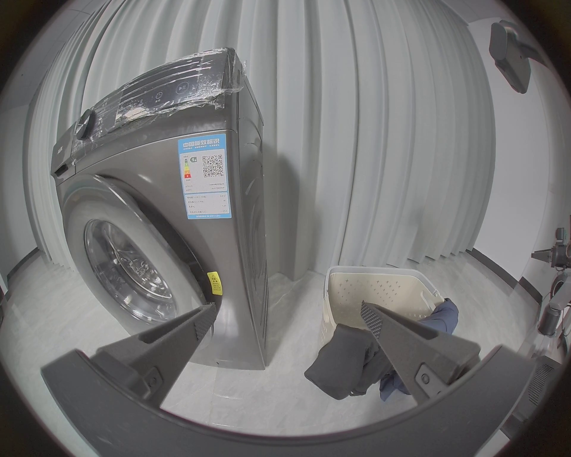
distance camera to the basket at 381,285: 499 mm
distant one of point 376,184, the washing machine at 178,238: point 376,184
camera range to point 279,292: 832 mm
